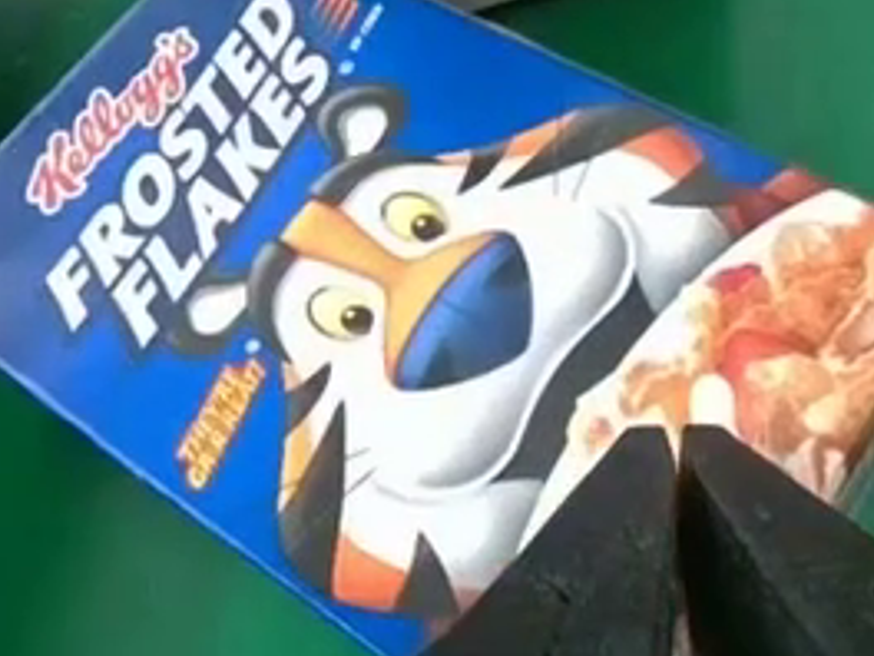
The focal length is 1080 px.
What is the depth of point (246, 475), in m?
0.115
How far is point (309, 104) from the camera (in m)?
0.135
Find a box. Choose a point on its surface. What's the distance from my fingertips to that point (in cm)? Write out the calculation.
Where the fingertips would meet: at (678, 473), depth: about 11.0 cm
Box: at (345, 253), depth: about 12.5 cm
Forward = object depth - fingertip depth = 12.5 - 11.0 = 1.5 cm
Right of the fingertips: about -3.7 cm
Down from the fingertips: about -2.3 cm
Straight-line distance = sqrt(forward^2 + right^2 + down^2) = sqrt(1.5^2 + (-3.7)^2 + (-2.3)^2) = 4.6 cm
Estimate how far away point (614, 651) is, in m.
0.062
